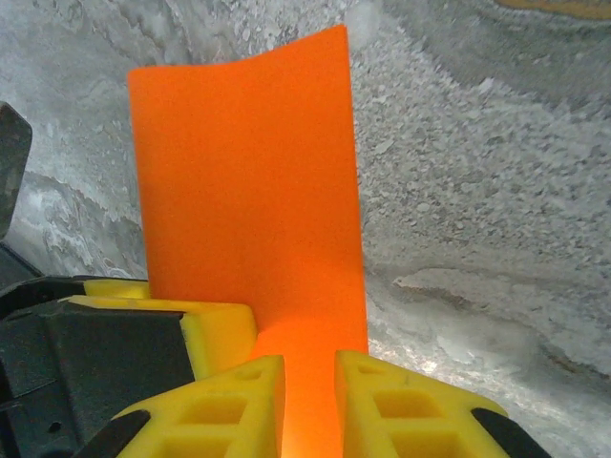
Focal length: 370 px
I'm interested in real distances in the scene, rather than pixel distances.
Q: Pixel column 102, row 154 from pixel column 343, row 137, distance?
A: 17.2 cm
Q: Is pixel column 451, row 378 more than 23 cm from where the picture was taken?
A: No
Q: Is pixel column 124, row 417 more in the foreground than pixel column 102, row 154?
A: Yes
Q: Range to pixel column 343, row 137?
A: 11.4 cm
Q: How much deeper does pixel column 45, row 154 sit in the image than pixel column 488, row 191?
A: 19.4 cm
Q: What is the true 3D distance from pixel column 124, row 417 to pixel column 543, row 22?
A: 11.2 cm
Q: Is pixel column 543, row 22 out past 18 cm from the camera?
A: No
